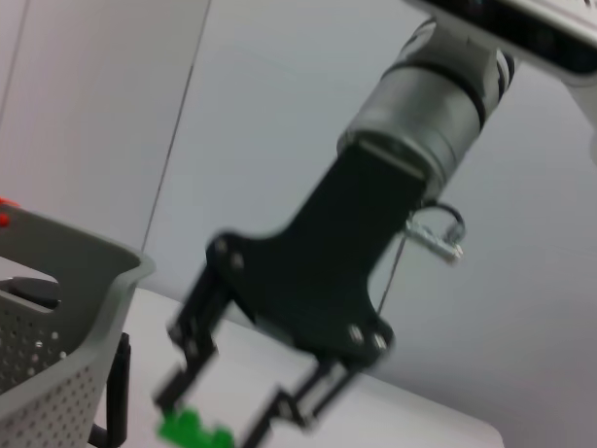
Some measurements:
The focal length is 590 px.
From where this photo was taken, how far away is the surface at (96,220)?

32.5 inches

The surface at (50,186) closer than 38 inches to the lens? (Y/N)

Y

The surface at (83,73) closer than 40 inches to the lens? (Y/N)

Y

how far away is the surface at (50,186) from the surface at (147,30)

10.1 inches

